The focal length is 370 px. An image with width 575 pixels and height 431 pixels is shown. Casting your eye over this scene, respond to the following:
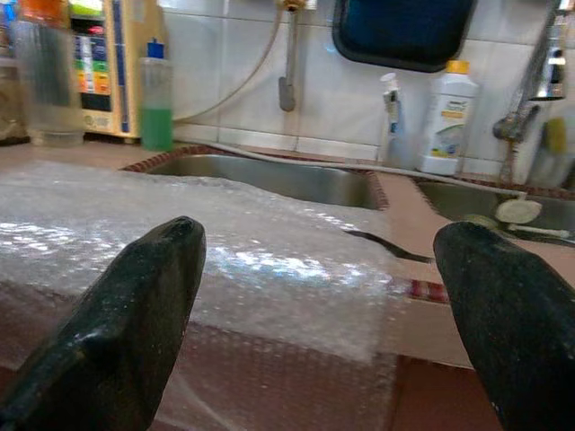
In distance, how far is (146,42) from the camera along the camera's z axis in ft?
2.258

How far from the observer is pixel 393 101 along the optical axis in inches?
26.95

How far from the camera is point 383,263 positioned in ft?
1.037

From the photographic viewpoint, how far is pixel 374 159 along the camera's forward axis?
2.725ft

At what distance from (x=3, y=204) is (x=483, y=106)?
2.759ft

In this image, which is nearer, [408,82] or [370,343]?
[370,343]

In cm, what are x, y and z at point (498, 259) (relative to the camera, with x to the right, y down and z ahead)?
(4.5, 1.0, 7.6)

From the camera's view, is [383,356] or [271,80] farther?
[271,80]

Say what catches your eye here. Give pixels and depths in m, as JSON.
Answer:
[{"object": "white bottle", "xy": [447, 118], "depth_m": 0.710}]

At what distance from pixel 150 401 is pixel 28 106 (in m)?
0.733

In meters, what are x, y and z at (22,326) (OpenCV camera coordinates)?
(-0.268, 0.117, 0.366)

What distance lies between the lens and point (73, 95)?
0.670m

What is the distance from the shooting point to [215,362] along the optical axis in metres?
0.340

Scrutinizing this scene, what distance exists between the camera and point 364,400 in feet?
1.051

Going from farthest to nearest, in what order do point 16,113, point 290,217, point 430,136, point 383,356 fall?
point 430,136 → point 16,113 → point 290,217 → point 383,356

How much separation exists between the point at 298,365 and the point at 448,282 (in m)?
0.254

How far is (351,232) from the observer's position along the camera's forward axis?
1.206 ft

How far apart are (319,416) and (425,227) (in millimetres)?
252
